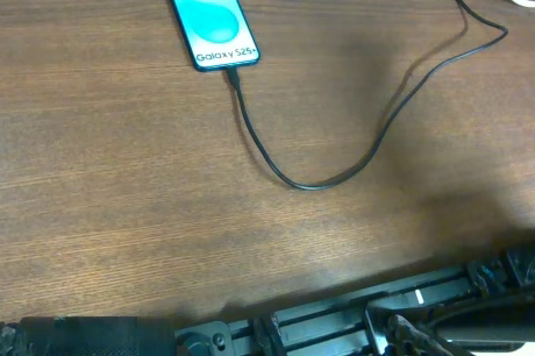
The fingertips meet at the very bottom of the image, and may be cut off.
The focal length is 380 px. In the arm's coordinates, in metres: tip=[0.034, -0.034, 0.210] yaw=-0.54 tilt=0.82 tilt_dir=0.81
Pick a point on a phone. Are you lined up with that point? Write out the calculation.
Phone: pixel (220, 42)
Spot straight below the gripper: (146, 342)
Offset right in the image ~ 0.057 m
Offset up in the image ~ 0.302 m
Image right, in the arm's axes = (cos(yaw), sin(yaw)) = (cos(-0.54), sin(-0.54)) = (0.858, -0.514)
Image up, in the arm's axes = (-sin(yaw), cos(yaw)) = (0.514, 0.858)
Move = offset right * image right + offset up * image up = 0.057 * (0.858, -0.514) + 0.302 * (0.514, 0.858) = (0.204, 0.230) m
Goal = tip + move = (0.034, -0.034) + (0.204, 0.230) = (0.238, 0.196) m
Length of the move = sqrt(0.204**2 + 0.230**2) = 0.307 m
Lined up (within 0.02 m)? 0.307 >= 0.02, so no
